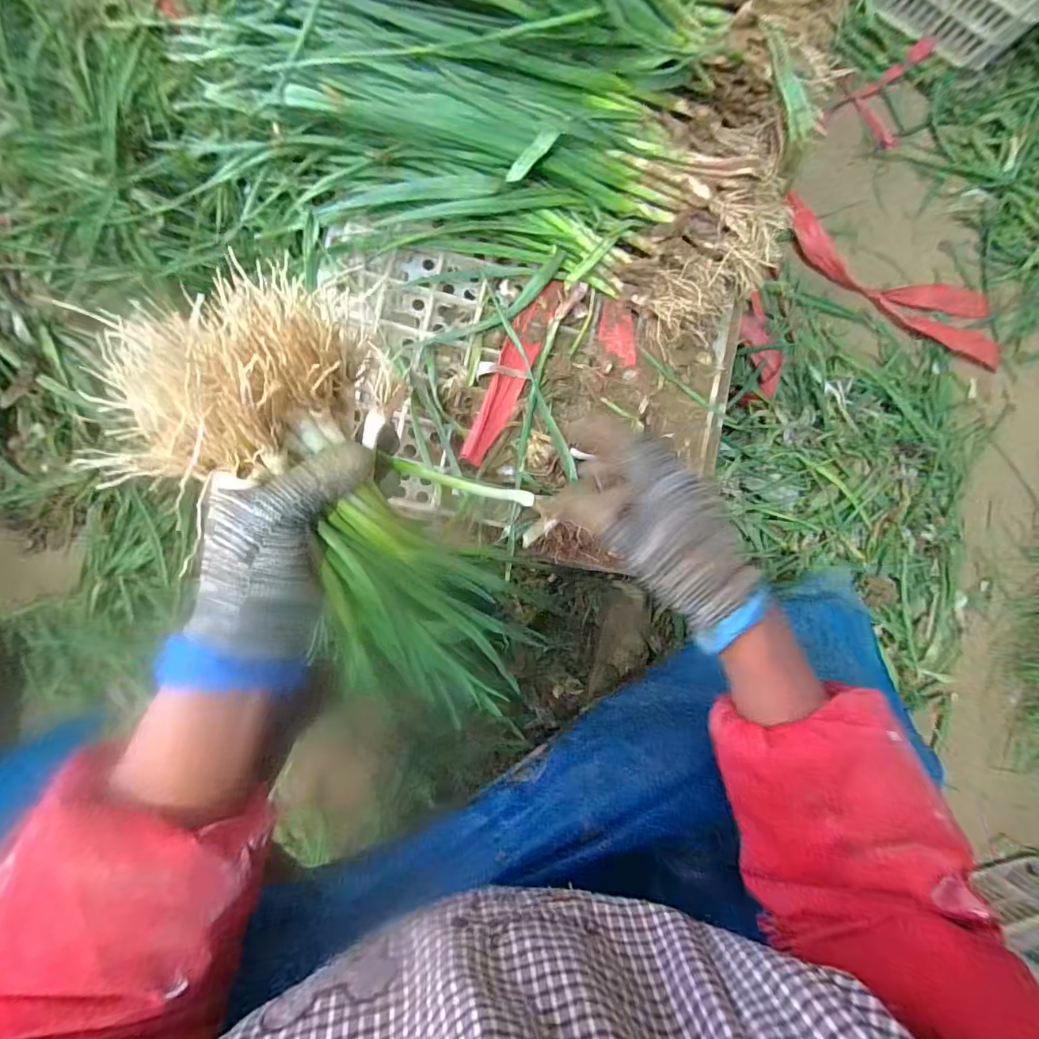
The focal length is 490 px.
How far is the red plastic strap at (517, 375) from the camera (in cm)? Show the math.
Endpoints: (552, 282), (473, 466)
Physical size ≈ 18.7 cm
Size in pixels = √((552 − 473)² + (466 − 282)²) = 200 px
Distance from the camera = focal length × physical size ÷ size in pixels = 490 × 18.7 ÷ 200 = 45.8 cm
